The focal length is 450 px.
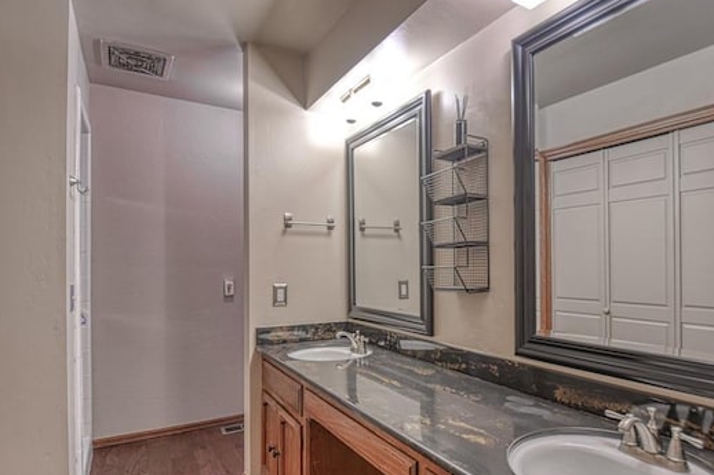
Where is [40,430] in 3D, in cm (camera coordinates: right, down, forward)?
(-136, 84, 199)

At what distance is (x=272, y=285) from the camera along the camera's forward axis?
2523mm

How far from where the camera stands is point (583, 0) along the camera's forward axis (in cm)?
132

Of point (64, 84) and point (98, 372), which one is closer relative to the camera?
point (64, 84)

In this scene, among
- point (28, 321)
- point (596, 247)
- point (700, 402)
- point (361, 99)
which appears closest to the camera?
point (700, 402)

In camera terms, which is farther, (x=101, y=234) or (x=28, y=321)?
(x=101, y=234)

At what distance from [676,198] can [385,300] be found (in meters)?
1.50

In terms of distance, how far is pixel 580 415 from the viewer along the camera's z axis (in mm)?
1215

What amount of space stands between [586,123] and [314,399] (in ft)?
4.44

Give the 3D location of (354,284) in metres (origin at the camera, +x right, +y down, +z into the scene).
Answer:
(-0.01, 0.28, 2.64)

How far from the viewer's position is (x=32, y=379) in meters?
1.99

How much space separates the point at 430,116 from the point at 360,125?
0.71m

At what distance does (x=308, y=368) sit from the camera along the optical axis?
1.92 meters

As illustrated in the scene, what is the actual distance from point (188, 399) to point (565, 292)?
290 centimetres

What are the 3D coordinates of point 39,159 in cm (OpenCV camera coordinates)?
(-137, -34, 205)

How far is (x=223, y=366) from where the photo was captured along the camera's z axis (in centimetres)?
343

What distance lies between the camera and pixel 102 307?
3.11 meters

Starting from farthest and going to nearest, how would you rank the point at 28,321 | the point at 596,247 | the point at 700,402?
the point at 28,321
the point at 596,247
the point at 700,402

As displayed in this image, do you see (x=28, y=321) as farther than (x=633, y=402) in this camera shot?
Yes

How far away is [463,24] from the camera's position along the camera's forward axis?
5.49 feet

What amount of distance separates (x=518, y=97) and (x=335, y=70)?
105 cm

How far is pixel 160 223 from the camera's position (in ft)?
10.8

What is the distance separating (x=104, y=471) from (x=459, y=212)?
2559 millimetres
